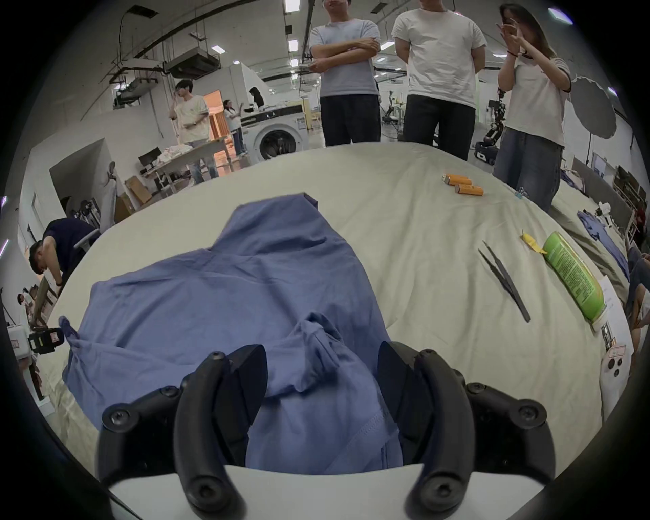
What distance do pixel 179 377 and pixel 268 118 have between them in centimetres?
190.0

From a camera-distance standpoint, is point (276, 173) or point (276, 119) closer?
point (276, 173)

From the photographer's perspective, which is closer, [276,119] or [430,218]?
[430,218]

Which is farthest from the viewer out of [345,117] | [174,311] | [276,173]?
[345,117]

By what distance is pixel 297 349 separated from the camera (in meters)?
0.142

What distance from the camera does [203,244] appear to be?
1.014ft

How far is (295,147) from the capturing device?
1640 millimetres

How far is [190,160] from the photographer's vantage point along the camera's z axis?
1.452m

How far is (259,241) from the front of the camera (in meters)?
0.245

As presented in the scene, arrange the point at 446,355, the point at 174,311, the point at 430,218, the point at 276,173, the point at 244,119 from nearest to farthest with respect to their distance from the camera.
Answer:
1. the point at 446,355
2. the point at 174,311
3. the point at 430,218
4. the point at 276,173
5. the point at 244,119

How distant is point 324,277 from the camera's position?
201mm

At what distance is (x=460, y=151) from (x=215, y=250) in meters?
1.272

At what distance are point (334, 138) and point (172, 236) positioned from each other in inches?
47.08

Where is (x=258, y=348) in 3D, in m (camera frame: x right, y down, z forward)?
(-0.038, 0.050, 0.098)

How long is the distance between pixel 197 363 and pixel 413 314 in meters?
0.217

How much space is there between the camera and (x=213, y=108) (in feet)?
14.138

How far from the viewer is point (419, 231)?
253 mm

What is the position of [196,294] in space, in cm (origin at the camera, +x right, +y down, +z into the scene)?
(-16.8, 4.3, 21.2)

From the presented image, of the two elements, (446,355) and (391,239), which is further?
(391,239)

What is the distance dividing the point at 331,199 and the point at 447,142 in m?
1.027

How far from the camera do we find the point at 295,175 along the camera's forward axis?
49.7cm

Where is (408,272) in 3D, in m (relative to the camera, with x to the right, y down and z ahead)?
(0.094, 0.014, 0.204)

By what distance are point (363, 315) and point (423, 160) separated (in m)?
0.578
